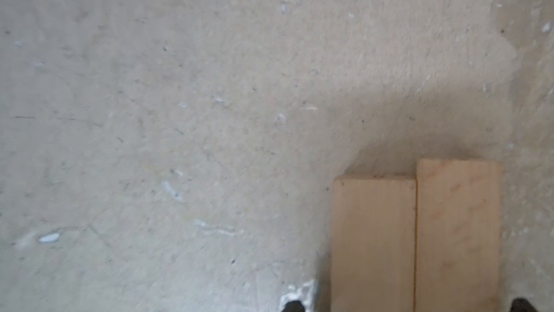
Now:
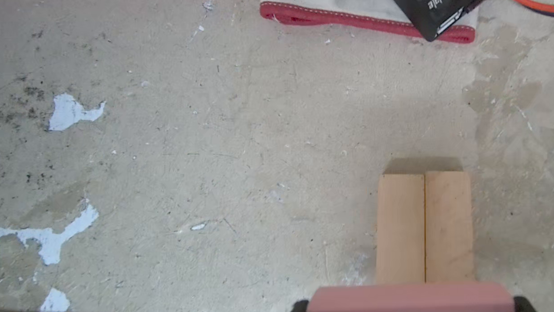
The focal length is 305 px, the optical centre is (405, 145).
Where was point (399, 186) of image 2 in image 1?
[370, 186]
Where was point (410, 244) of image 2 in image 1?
[389, 286]
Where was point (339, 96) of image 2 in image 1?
[270, 15]
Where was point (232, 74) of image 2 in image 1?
out of view
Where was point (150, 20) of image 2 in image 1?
out of view
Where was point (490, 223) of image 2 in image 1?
[525, 238]
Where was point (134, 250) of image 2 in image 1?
out of view
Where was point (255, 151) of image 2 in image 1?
[130, 114]
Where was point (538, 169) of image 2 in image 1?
out of view
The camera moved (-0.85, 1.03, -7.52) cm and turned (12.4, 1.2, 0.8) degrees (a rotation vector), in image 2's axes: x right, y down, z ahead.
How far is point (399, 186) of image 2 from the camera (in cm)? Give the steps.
In image 1: (370, 186)
Lens distortion: small
Without the rotation = (370, 186) rotated by (-12.4, -1.2, -0.8) degrees = (362, 257)
Shift in y = 257 - 186 = 71 px
Pixels from centre = 257 - 145 = 112 px
Depth = (focal length · move down - pixels from centre · move ahead) / shift = (305 · 1.03 - 112 · (-7.52)) / 71 = (314.15 - (-842.24)) / 71 = 1156.39 / 71 = 16.3 cm
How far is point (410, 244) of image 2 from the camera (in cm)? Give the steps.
In image 1: (389, 286)
Lens distortion: small, but non-square pixels can throw off triangulation
Depth ≈ 15.4 cm
